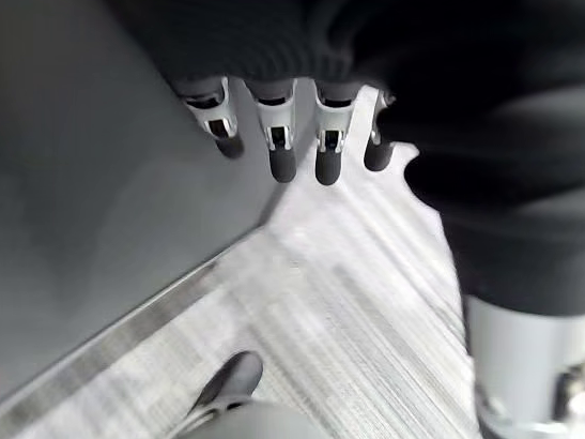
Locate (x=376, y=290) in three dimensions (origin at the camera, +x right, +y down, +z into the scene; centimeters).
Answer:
(17.0, 14.4, 65.6)

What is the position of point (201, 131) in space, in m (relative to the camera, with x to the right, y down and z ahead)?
(-0.044, -0.043, 0.166)

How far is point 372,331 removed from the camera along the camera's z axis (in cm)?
62.2

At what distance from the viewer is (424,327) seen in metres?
0.651

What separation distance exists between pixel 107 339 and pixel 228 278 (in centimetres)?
19.7

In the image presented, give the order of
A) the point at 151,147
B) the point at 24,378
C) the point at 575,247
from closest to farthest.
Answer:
the point at 575,247
the point at 151,147
the point at 24,378

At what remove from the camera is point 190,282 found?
578 mm

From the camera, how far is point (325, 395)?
22.06 inches

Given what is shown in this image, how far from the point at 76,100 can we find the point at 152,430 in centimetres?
53.3

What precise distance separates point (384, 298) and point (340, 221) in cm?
18.0

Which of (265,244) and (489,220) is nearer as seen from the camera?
(489,220)

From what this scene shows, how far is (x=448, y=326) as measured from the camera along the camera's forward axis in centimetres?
66.6

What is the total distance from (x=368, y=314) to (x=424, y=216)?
27.6 centimetres

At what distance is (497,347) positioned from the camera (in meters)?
0.081

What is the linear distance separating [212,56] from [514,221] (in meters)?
0.078

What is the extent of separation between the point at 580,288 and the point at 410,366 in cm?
63.4

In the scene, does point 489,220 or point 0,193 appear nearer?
point 489,220

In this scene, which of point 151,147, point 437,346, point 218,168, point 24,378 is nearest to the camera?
point 151,147

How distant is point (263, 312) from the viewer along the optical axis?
0.587m

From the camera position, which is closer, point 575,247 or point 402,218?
point 575,247

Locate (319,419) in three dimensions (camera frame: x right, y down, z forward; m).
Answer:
(0.045, 0.332, 0.544)

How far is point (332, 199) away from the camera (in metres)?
0.711

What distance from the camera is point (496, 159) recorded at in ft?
0.194
